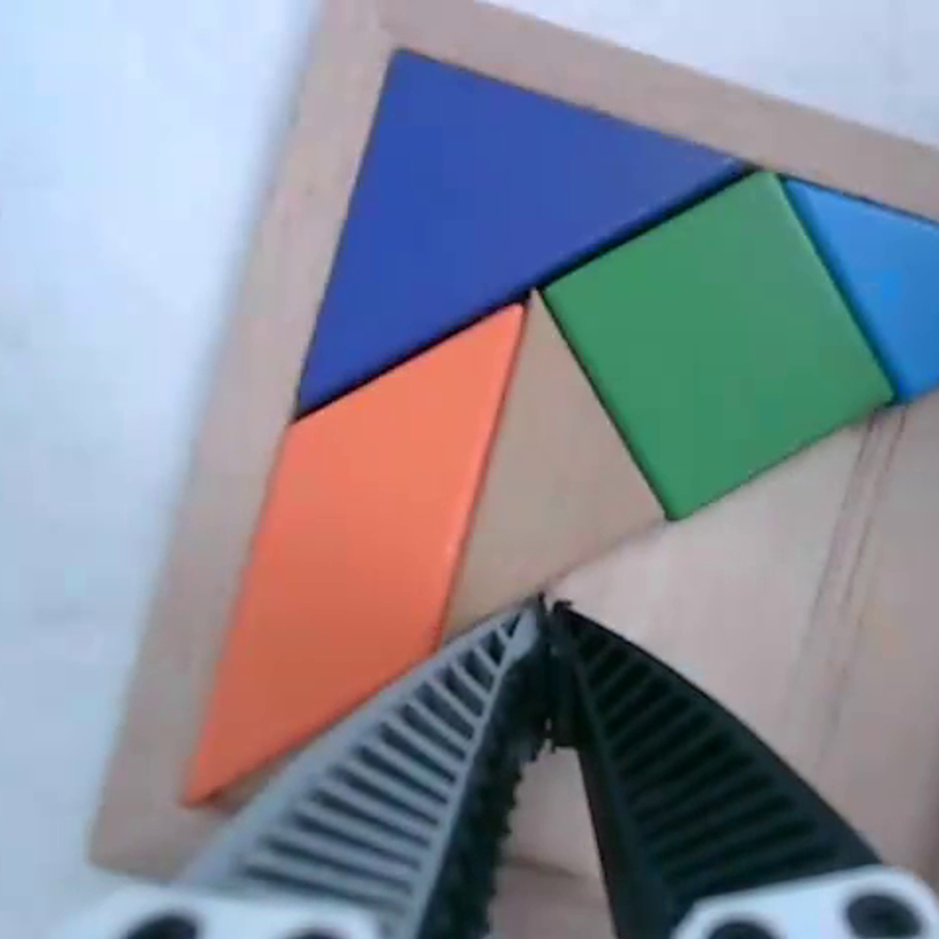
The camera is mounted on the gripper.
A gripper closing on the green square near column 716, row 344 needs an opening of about 0.04 m.
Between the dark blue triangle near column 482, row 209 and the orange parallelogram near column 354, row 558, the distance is 0.05 m.
